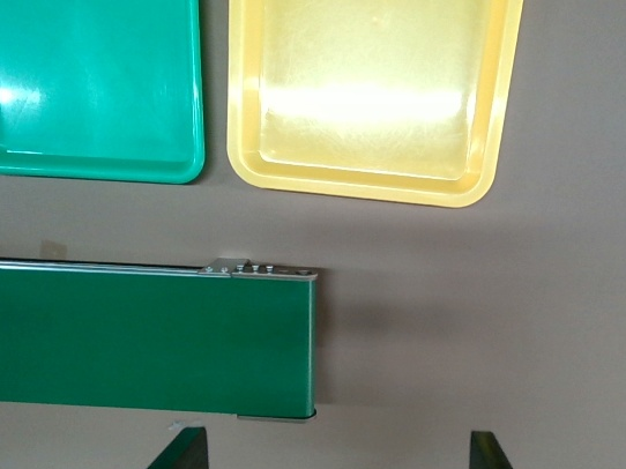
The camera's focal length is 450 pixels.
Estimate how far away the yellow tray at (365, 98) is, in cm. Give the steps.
Actual size ≈ 26.4 cm
Opposite edges: (229, 98), (505, 103)
Apparent size = sqrt((505 - 229)^2 + (103 - 98)^2) = 276 px
Depth = focal length * actual size / apparent size = 450 * 26.4 / 276 = 43.0 cm
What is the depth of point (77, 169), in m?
0.454
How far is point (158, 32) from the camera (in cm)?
43.7
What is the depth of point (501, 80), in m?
0.417
